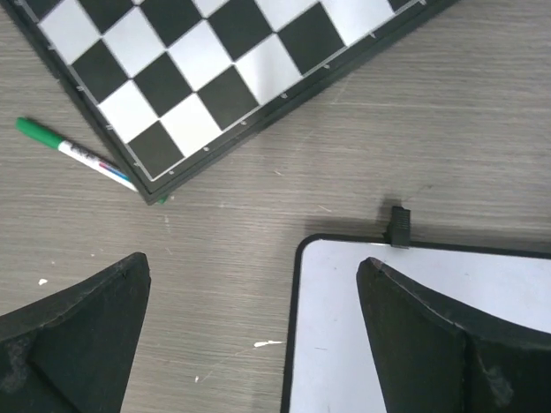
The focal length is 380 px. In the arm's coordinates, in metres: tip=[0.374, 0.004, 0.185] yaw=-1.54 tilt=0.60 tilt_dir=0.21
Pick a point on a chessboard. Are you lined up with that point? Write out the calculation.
Chessboard: pixel (183, 72)
Going straight down, the gripper lands at: (281, 180)
Gap right in the image ~ -0.073 m
Gap up in the image ~ 0.082 m
Image right, in the arm's axes = (cos(yaw), sin(yaw)) = (cos(-1.54), sin(-1.54)) = (0.031, -1.000)
Image up, in the arm's axes = (-sin(yaw), cos(yaw)) = (1.000, 0.031)
Move = gap right * image right + gap up * image up = -0.073 * (0.031, -1.000) + 0.082 * (1.000, 0.031) = (0.080, 0.076) m
Target = tip + move = (0.374, 0.004) + (0.080, 0.076) = (0.454, 0.080) m
Distance to move = sqrt(0.080**2 + 0.076**2) = 0.110 m
Lined up (within 0.02 m)? 0.110 >= 0.02, so no
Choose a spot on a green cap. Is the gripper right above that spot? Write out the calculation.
Green cap: pixel (26, 125)
Going straight down, the gripper lands at: (281, 180)
Gap right in the image ~ -0.217 m
Gap up in the image ~ 0.044 m
Image right, in the arm's axes = (cos(yaw), sin(yaw)) = (cos(-1.54), sin(-1.54)) = (0.031, -1.000)
Image up, in the arm's axes = (-sin(yaw), cos(yaw)) = (1.000, 0.031)
Move = gap right * image right + gap up * image up = -0.217 * (0.031, -1.000) + 0.044 * (1.000, 0.031) = (0.037, 0.218) m
Target = tip + move = (0.374, 0.004) + (0.037, 0.218) = (0.411, 0.222) m
Distance to move = sqrt(0.037**2 + 0.218**2) = 0.221 m
Lined up (within 0.02 m)? 0.221 >= 0.02, so no
